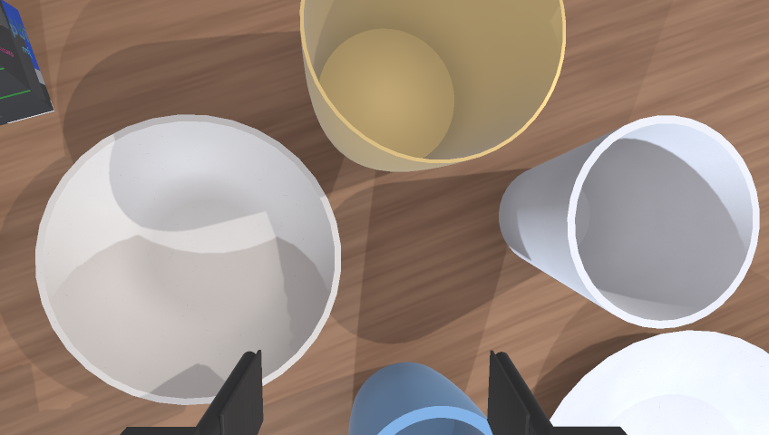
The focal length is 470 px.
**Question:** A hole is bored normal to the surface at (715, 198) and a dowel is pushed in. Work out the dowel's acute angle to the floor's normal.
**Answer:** 82°.

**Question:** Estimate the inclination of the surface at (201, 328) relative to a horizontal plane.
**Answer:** 28°.

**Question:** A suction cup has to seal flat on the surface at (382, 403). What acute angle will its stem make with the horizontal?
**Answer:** 2°.

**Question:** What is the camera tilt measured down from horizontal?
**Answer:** 81°.

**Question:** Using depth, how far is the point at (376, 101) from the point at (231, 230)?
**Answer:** 10.1 centimetres.

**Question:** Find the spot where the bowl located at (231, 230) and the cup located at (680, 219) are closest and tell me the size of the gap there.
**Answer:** 8.6 centimetres.

